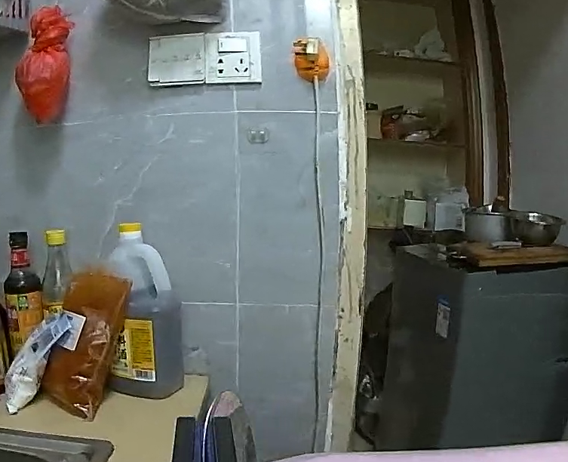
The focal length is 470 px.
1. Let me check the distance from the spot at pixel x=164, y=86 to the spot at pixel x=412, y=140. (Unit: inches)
About 61.2 in, straight-line.
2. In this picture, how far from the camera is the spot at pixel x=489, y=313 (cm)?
Close to 111.9 cm.
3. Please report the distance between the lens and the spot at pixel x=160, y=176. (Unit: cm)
Around 69.9 cm.
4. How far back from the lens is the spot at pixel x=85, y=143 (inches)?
The depth is 27.2 in.
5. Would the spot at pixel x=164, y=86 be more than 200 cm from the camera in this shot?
No.
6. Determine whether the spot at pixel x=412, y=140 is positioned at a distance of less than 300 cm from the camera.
Yes.
